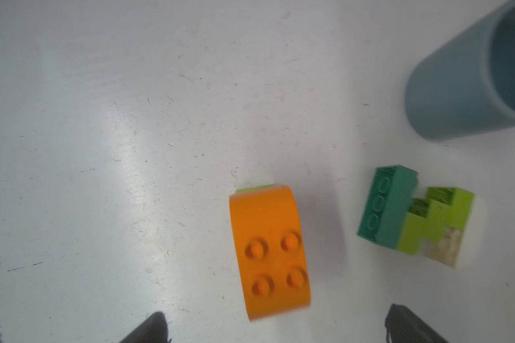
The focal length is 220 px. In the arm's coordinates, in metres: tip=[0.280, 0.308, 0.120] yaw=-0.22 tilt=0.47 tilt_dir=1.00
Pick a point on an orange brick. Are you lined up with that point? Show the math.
Orange brick: at (270, 251)
Where the gripper would land: (269, 308)
Error right in the image ≈ 0.000 m
Error up in the image ≈ 0.026 m
Image right, in the arm's axes = (cos(yaw), sin(yaw)) = (cos(-0.22), sin(-0.22)) = (0.976, -0.218)
Image up, in the arm's axes = (-sin(yaw), cos(yaw)) = (0.218, 0.976)
Move = error right · image right + error up · image up = 0.000 · (0.976, -0.218) + 0.026 · (0.218, 0.976) = (0.006, 0.025) m
Target = tip + move = (0.280, 0.308) + (0.006, 0.025) = (0.286, 0.333) m
Distance to move = √(0.006² + 0.025²) = 0.026 m
Lined up (within 0.02 m)? 0.026 ≥ 0.02, so no
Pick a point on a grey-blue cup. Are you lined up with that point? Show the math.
Grey-blue cup: at (485, 67)
Where the gripper would land: (269, 308)
Error right in the image ≈ 0.132 m
Error up in the image ≈ 0.122 m
Image right, in the arm's axes = (cos(yaw), sin(yaw)) = (cos(-0.22), sin(-0.22)) = (0.976, -0.218)
Image up, in the arm's axes = (-sin(yaw), cos(yaw)) = (0.218, 0.976)
Move = error right · image right + error up · image up = 0.132 · (0.976, -0.218) + 0.122 · (0.218, 0.976) = (0.155, 0.090) m
Target = tip + move = (0.280, 0.308) + (0.155, 0.090) = (0.435, 0.398) m
Distance to move = √(0.155² + 0.090²) = 0.179 m
Lined up (within 0.02 m)? 0.179 ≥ 0.02, so no
